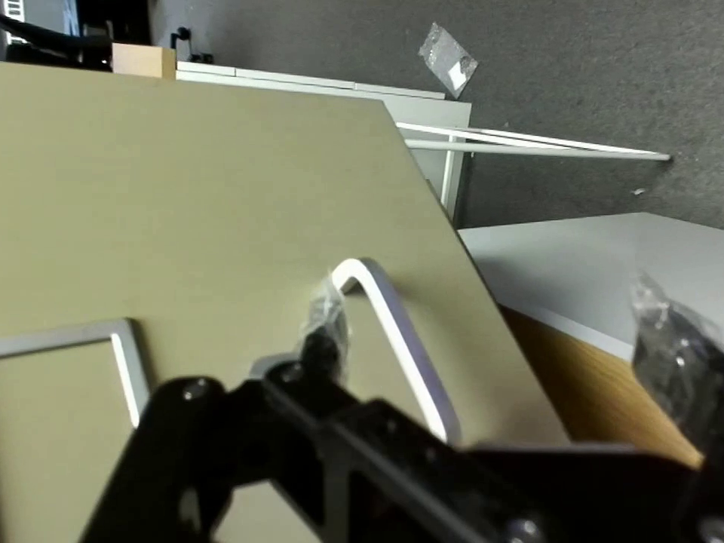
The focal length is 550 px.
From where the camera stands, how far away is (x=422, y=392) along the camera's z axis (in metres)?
0.203

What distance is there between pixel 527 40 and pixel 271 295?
1502 mm

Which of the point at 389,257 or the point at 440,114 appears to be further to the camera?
the point at 440,114

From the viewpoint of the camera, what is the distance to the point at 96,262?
0.702 ft

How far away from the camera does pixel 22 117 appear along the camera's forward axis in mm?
234

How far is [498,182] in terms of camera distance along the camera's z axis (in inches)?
64.60

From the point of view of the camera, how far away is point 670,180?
1.268 metres

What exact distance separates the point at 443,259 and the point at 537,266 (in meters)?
0.358

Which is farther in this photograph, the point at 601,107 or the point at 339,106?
the point at 601,107

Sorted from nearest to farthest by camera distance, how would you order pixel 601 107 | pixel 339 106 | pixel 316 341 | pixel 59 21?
pixel 316 341, pixel 339 106, pixel 601 107, pixel 59 21

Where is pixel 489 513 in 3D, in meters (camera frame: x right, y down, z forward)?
(0.017, 0.032, 0.072)

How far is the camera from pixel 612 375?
1.309ft

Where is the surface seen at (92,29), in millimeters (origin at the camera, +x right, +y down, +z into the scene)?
(-1332, -1200, 2765)

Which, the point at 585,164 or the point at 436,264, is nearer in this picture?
the point at 436,264

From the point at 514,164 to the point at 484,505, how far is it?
1612 millimetres

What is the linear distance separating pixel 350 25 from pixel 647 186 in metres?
1.303

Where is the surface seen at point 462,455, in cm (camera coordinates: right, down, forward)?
(1.6, 2.9, 8.6)

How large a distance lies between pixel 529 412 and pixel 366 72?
1969 mm

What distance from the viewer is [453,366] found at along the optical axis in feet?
0.837

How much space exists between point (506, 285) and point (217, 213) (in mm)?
349

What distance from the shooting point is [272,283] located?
24.1cm

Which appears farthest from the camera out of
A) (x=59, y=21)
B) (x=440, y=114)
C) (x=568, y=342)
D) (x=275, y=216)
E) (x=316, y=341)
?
(x=59, y=21)

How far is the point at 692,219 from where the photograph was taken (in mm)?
1242
